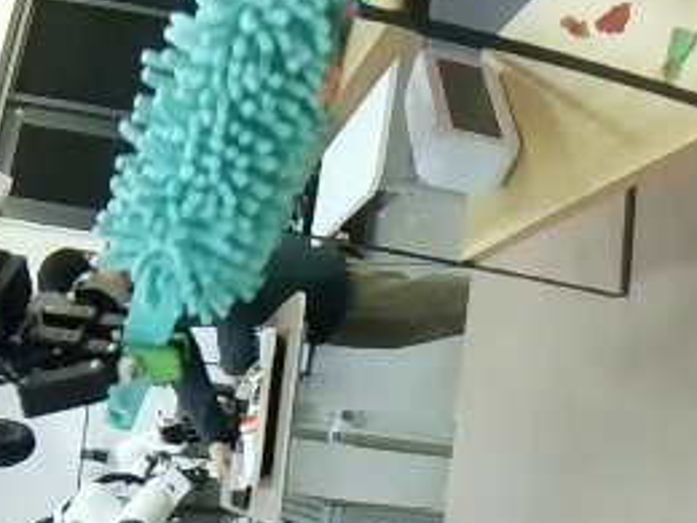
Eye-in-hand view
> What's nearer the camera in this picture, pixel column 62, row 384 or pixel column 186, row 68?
pixel column 186, row 68
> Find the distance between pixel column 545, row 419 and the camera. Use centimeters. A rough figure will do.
104
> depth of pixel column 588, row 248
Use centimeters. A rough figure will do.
100
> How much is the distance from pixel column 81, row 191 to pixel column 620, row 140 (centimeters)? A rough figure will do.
604
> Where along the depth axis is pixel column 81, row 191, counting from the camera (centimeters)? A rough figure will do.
627
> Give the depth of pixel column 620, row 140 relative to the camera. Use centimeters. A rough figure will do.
56
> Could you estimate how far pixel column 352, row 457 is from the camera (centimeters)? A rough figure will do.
272
